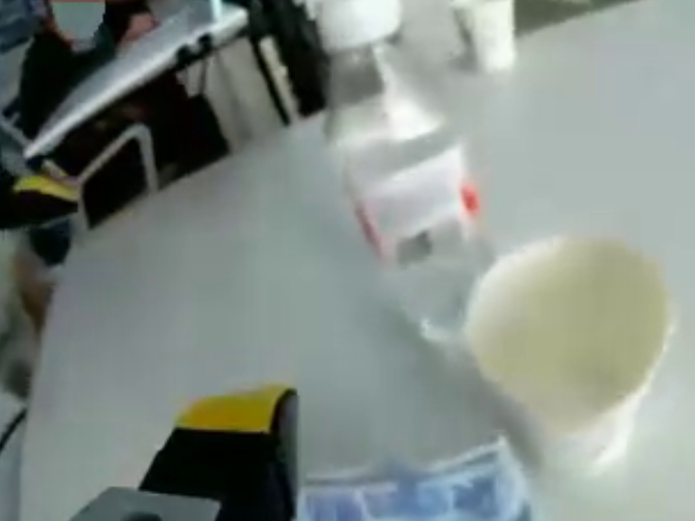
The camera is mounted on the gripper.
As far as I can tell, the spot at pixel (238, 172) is 503 millimetres from the camera.
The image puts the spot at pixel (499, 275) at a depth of 168 millimetres.
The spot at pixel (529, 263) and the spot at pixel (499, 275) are 12 millimetres apart.
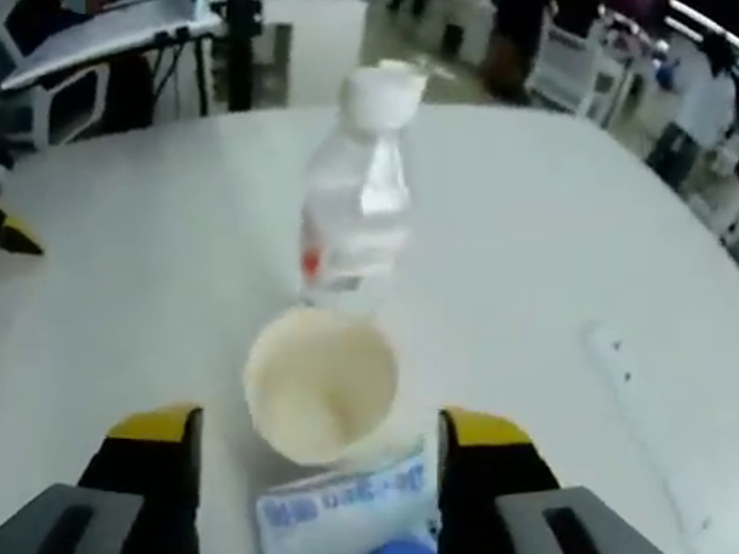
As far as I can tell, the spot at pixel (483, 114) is 603 millimetres from the camera.
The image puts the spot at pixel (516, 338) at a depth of 287 millimetres.
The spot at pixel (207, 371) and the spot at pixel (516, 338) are 236 millimetres apart.
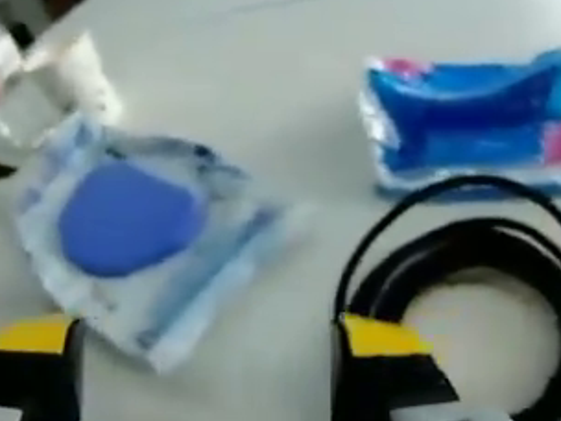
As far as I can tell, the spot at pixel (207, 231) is 197 millimetres from the camera.
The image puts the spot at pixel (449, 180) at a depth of 178 millimetres.
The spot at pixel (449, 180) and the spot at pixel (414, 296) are 60 millimetres apart.
